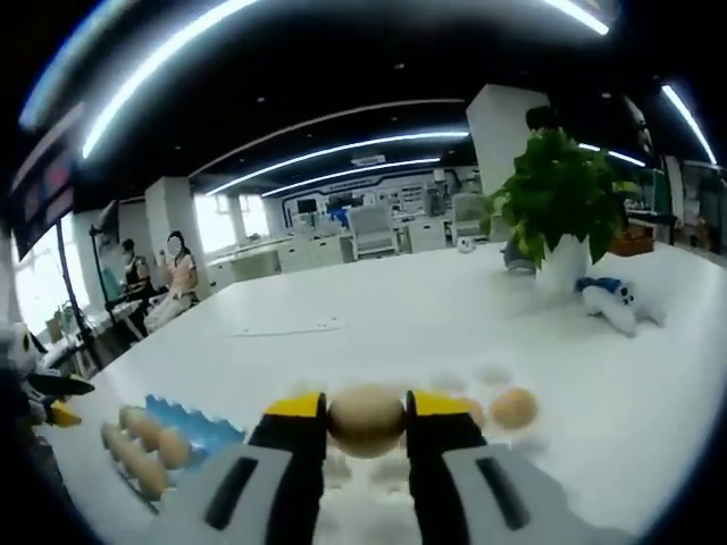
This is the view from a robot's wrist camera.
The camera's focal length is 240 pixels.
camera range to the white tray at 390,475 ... 13.1 centimetres
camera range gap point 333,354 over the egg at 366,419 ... 27.9 centimetres
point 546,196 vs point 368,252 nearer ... point 546,196
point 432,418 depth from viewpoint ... 7.9 centimetres
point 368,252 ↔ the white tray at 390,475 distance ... 249.5 centimetres
